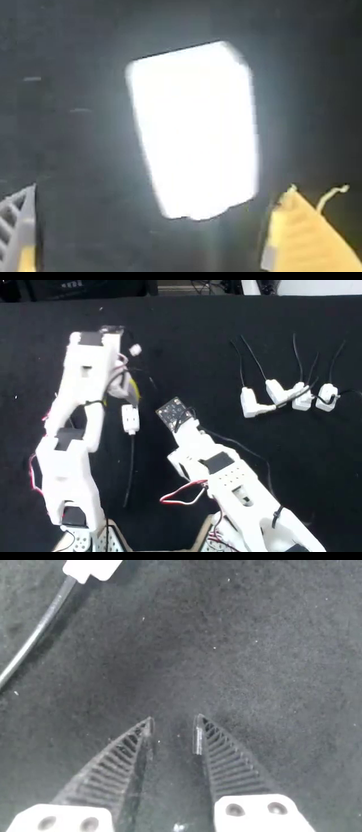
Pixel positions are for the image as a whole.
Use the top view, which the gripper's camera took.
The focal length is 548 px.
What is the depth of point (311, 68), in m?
0.164
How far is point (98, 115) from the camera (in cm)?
16.9
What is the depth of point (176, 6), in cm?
15.3
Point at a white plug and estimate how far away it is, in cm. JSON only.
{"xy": [192, 128], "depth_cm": 17.1}
